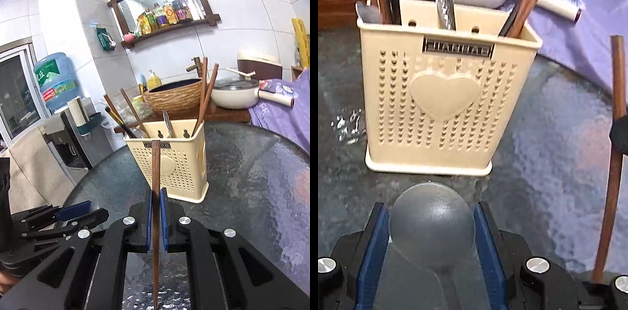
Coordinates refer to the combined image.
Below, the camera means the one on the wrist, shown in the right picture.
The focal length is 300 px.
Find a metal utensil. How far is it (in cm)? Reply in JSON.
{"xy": [446, 4], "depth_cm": 25.2}
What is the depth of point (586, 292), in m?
0.068
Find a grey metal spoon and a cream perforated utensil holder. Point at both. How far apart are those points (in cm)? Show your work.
Grey metal spoon: pixel (432, 231), depth ≈ 11.4 cm
Cream perforated utensil holder: pixel (449, 102), depth ≈ 24.8 cm
Gap across the image ≈ 6.6 cm
Depth gap = 24.8 − 11.4 = 13.4 cm
Distance = √(gap across the image² + depth gap²) = √(6.6² + 13.4²) = 14.9 cm
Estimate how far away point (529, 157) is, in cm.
34.8
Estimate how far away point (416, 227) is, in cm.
11.6
